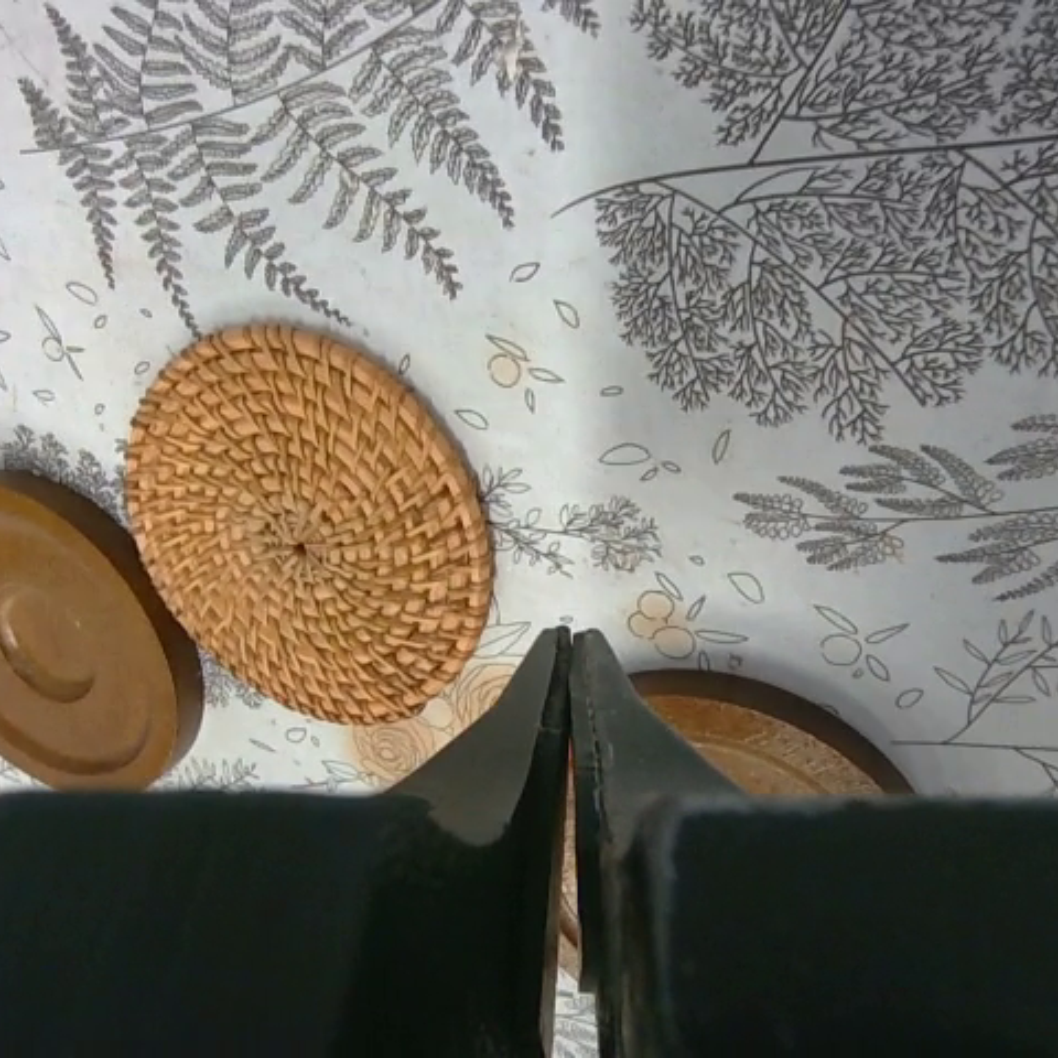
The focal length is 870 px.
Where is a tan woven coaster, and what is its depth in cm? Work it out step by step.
Position in the image: (307, 516)
Edges: (168, 369), (451, 677)
Size in the image = sqrt((451 - 168)**2 + (677 - 369)**2) = 418 px
Real size ~ 10.3 cm
Depth = focal length * real size / size in the image = 870 * 10.3 / 418 = 21.4 cm
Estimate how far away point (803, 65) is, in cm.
14.8
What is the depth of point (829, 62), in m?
0.146
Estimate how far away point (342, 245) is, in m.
0.189
